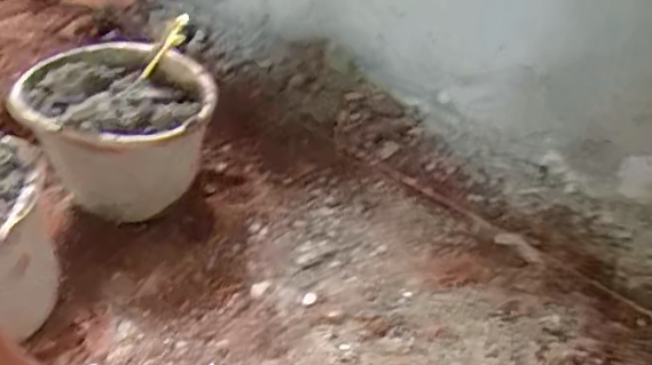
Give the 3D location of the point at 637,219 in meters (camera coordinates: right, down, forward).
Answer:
(0.446, 0.052, 0.908)

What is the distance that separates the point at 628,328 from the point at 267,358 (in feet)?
1.539

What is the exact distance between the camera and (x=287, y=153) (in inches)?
45.80

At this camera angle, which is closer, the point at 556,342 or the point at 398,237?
the point at 556,342

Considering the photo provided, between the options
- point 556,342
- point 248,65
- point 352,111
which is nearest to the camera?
point 556,342

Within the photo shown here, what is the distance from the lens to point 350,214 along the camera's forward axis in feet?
3.402

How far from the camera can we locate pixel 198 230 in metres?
0.998

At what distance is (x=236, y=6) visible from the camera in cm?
133.7

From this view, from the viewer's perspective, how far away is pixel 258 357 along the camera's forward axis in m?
0.817

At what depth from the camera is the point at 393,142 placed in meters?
1.121

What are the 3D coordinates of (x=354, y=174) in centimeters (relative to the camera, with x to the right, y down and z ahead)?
(4.8, -1.3, 109.5)

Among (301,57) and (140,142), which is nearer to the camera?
(140,142)

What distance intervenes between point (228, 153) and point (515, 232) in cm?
50.7

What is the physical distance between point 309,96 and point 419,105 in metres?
0.221

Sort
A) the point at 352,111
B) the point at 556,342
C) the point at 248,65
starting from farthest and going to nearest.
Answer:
1. the point at 248,65
2. the point at 352,111
3. the point at 556,342

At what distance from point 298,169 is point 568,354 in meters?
0.532

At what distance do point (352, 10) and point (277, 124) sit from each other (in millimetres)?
244

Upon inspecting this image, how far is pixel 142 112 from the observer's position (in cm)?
92.5

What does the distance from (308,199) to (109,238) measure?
0.309m

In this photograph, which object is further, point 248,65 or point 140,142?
point 248,65

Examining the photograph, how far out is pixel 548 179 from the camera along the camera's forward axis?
99.9 cm

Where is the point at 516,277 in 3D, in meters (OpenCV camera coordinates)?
(0.270, 0.135, 0.907)

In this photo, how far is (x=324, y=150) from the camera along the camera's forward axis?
1.138m
